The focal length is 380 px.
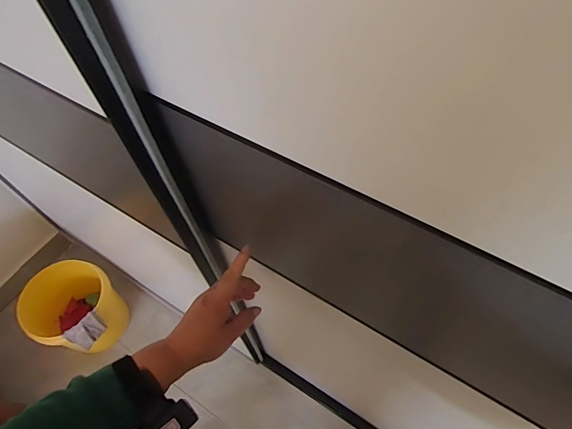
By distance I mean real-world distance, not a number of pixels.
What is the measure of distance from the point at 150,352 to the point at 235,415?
0.913 meters

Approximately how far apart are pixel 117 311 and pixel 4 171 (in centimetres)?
60.7

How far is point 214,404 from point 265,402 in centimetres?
16.2

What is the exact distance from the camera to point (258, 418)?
1196mm

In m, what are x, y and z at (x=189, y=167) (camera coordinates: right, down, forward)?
(-0.114, -0.056, 0.451)

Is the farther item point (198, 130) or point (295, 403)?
point (295, 403)

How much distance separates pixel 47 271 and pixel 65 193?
415 millimetres

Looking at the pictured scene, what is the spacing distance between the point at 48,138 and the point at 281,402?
1145 mm

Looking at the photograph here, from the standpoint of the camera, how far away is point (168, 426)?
40.1 centimetres

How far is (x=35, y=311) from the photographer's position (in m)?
1.163

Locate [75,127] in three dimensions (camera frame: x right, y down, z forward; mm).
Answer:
(-720, -298, 1315)

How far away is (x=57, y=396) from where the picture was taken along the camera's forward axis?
0.379 m

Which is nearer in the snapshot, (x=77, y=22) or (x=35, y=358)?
(x=77, y=22)

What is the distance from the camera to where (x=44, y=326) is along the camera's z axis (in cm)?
119.7

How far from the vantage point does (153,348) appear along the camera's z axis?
1.394 feet

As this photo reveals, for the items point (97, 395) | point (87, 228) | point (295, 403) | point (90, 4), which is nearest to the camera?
point (90, 4)

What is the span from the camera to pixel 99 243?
5.352 ft

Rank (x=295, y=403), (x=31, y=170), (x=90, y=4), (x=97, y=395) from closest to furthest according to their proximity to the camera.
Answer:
1. (x=90, y=4)
2. (x=97, y=395)
3. (x=295, y=403)
4. (x=31, y=170)

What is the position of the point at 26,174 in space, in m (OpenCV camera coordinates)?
(-0.903, -0.140, 1.344)

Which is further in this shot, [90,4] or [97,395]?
[97,395]

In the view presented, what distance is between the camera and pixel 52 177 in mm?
1419

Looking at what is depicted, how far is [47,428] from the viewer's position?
0.368 metres

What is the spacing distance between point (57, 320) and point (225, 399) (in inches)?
23.29
